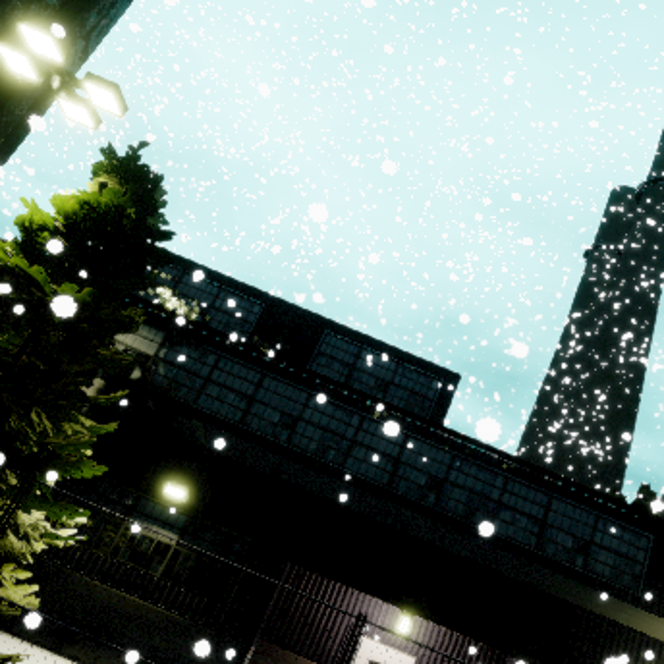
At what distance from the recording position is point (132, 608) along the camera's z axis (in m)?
13.5

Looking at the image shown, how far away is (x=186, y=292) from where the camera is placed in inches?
778

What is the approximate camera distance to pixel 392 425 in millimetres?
3723

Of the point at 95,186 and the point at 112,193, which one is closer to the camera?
the point at 112,193

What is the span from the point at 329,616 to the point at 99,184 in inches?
447

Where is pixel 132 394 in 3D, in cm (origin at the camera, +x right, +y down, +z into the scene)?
(-464, 157, 1527)

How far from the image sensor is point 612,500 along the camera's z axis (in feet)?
47.2

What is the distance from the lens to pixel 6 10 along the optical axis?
537 inches

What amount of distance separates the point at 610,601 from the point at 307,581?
743 centimetres

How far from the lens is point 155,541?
14157 mm

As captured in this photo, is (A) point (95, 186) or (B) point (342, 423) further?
(B) point (342, 423)

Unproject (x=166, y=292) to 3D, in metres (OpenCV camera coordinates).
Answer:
(-4.92, -1.11, 19.75)

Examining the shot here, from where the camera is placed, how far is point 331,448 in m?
15.0

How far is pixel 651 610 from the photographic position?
13.6 meters

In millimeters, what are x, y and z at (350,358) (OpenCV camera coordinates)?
(670, 891, 19107)

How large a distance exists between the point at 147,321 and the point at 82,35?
6.61 meters

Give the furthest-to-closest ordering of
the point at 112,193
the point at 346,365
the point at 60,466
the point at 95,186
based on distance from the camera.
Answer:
the point at 346,365
the point at 95,186
the point at 112,193
the point at 60,466

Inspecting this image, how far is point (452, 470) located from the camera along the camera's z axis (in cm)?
1488

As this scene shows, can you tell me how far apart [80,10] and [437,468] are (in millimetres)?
13300

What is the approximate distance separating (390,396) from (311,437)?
14.0ft

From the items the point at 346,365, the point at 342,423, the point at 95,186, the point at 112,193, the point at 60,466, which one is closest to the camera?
the point at 60,466

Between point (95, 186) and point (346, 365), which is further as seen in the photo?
point (346, 365)

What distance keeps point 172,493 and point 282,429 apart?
2853 millimetres
